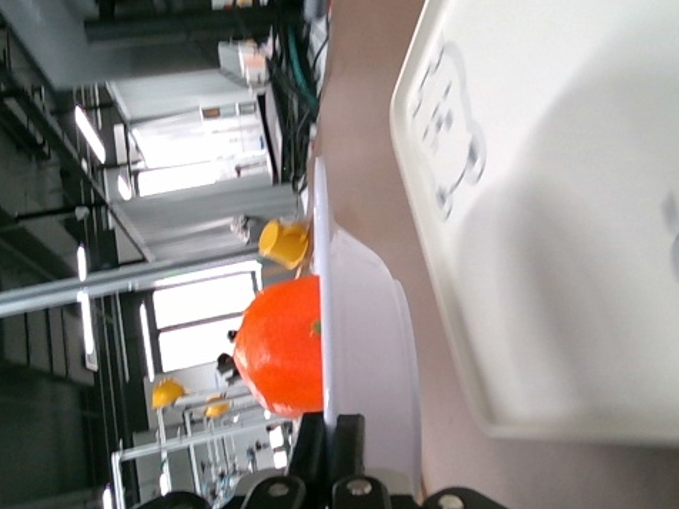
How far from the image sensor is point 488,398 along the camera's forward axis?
382 mm

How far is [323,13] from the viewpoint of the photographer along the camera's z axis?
70.4cm

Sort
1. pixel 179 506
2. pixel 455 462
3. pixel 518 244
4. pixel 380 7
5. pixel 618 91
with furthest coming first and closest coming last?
1. pixel 455 462
2. pixel 380 7
3. pixel 518 244
4. pixel 618 91
5. pixel 179 506

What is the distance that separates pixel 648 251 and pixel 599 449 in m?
0.117

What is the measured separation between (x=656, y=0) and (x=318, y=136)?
0.774 m

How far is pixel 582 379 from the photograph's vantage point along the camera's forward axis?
0.264 metres

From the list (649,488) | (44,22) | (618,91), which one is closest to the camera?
(618,91)

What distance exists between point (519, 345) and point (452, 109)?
15.5 cm

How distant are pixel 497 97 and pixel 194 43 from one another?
0.751 meters

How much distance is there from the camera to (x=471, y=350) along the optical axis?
397 millimetres

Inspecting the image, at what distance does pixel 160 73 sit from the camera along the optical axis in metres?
0.978

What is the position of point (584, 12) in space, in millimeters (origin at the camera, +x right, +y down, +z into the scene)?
(98, -97, 211)

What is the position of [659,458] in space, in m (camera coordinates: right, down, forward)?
(0.134, 0.085, 0.223)

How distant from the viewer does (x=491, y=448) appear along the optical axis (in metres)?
0.415

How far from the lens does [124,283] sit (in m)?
1.323

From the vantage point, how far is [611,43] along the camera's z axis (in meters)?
0.200

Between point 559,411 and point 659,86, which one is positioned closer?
point 659,86

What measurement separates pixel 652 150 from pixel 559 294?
98 mm

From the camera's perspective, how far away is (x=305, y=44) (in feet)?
2.864

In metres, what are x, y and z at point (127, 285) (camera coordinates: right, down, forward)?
(-0.498, 0.073, 1.330)

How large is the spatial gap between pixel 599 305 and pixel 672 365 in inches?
1.70

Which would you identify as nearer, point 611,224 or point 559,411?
point 611,224

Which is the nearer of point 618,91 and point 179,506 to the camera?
point 179,506
